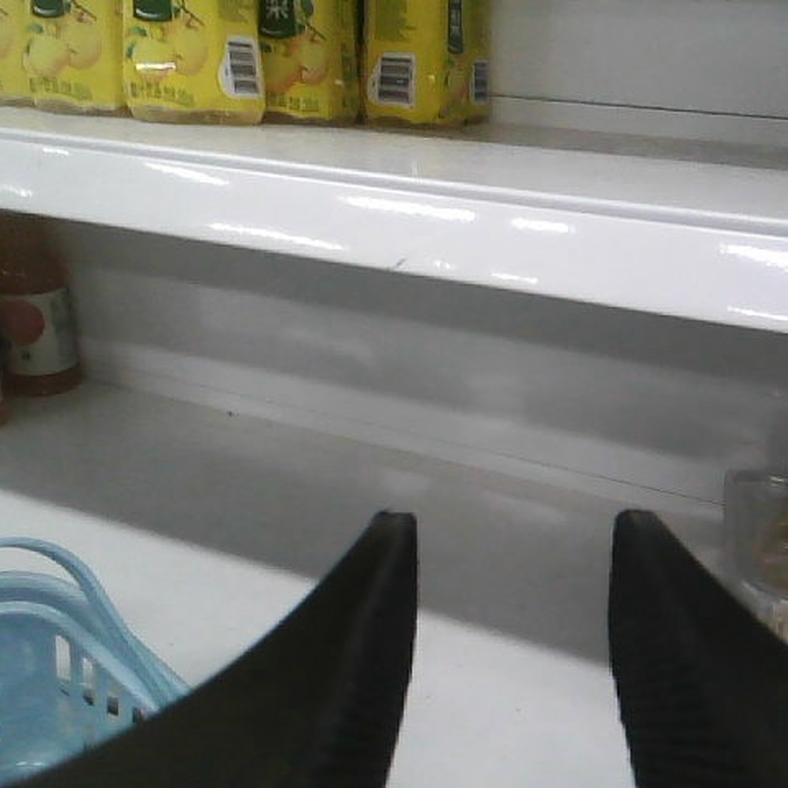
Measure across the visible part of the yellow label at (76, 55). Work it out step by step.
Physical size ≈ 5.4 cm
Endpoints: (23, 55), (119, 55)
Size in pixels = 119 − 23 = 96 px
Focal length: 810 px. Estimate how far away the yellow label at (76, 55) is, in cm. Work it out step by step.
Depth = focal length × physical size ÷ size in pixels = 810 × 5.4 ÷ 96 = 45.6 cm
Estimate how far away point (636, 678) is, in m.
0.109
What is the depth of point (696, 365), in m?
0.626
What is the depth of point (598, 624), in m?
0.533
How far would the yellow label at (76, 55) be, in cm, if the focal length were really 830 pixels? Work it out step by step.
Depth = focal length × physical size ÷ size in pixels = 830 × 5.4 ÷ 96 = 46.7 cm
